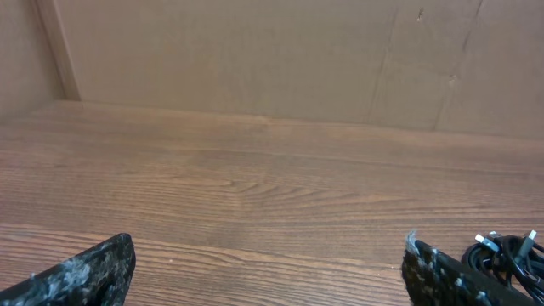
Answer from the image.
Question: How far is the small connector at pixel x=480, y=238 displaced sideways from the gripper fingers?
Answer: Right by 23 centimeters.

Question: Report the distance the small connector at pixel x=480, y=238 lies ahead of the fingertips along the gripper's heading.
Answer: About 16 centimeters.

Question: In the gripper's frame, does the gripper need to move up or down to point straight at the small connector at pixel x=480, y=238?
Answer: Down.

